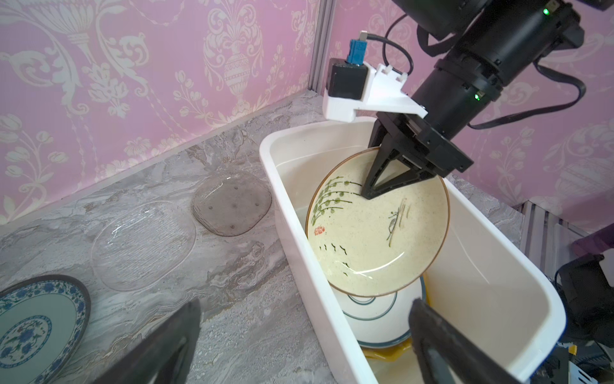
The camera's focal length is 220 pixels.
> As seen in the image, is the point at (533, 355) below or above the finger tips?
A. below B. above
A.
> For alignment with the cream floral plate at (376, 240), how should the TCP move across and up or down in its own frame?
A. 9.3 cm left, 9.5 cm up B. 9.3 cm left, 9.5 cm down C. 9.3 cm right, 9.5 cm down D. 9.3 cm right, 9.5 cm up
C.
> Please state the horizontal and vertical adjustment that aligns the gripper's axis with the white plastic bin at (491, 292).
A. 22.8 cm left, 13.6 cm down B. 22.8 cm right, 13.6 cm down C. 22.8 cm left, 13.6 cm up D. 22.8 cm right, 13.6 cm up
B.
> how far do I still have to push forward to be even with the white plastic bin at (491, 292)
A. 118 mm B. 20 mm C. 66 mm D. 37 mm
A.
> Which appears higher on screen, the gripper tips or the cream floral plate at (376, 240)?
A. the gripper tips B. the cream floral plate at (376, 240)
B.
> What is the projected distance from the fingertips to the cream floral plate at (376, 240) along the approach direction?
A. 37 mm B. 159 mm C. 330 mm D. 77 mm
B.
